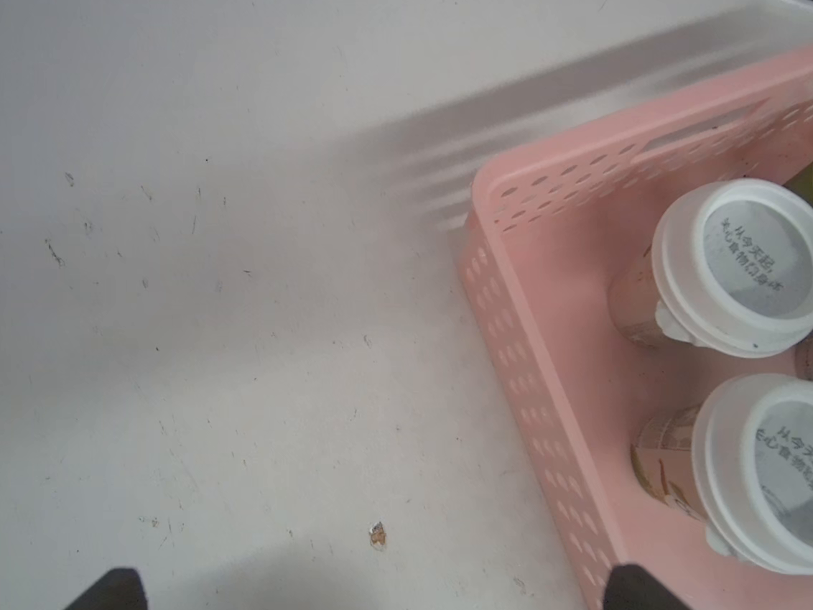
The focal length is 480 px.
Should a hand pushing the white printed lid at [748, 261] toward the gripper rest on its left side, camera's view? -> No.
In the camera image, does the white printed lid fail to be on the gripper's left? -> Yes.
